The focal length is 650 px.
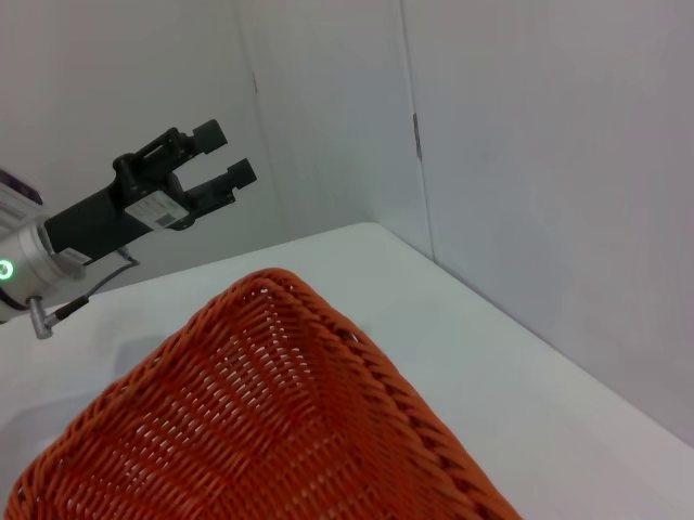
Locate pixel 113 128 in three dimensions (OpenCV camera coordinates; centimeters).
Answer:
(-48.7, -26.9, 133.6)

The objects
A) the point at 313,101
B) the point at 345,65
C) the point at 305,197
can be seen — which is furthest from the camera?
the point at 305,197

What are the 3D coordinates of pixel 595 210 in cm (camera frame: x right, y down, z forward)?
(15.2, -3.2, 41.6)

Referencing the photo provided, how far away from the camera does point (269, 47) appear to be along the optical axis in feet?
3.77

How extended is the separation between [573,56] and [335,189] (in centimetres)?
63.9

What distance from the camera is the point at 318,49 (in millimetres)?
878

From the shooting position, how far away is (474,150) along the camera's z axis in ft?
1.80

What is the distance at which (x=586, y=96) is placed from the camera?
0.39 metres

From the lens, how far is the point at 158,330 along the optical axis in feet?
2.42

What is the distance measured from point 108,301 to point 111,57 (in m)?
0.66

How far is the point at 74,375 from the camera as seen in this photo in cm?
67.6

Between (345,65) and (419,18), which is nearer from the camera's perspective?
(419,18)

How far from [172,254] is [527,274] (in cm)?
108.9

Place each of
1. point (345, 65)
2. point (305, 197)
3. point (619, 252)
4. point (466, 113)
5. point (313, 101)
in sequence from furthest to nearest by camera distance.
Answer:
point (305, 197) → point (313, 101) → point (345, 65) → point (466, 113) → point (619, 252)

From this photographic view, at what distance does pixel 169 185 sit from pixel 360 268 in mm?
288

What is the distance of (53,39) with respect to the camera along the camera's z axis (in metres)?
1.24

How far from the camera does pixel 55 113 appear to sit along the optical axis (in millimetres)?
1291

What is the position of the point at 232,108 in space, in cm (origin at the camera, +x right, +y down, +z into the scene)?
(-26.2, -32.8, 141.3)

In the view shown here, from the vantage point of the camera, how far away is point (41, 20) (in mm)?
1226

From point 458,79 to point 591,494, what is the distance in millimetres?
325

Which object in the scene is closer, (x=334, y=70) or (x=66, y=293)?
(x=66, y=293)

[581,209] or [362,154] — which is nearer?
[581,209]

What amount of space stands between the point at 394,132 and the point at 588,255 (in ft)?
1.06
